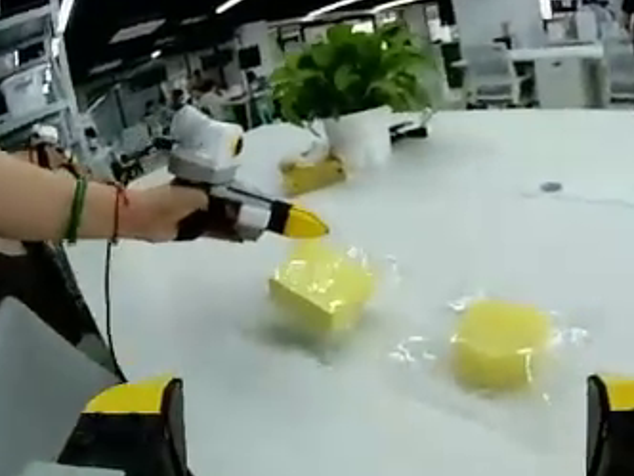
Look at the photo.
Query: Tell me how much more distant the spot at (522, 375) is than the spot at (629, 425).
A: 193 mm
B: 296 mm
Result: A
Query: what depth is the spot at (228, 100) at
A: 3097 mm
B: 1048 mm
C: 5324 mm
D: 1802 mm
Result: C
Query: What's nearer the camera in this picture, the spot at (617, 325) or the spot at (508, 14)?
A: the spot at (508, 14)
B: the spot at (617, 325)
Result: B
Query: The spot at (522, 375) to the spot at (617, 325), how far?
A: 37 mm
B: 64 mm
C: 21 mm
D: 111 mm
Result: D
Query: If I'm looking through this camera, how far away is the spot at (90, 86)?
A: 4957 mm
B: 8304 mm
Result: A
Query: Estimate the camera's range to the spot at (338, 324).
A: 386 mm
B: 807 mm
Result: A
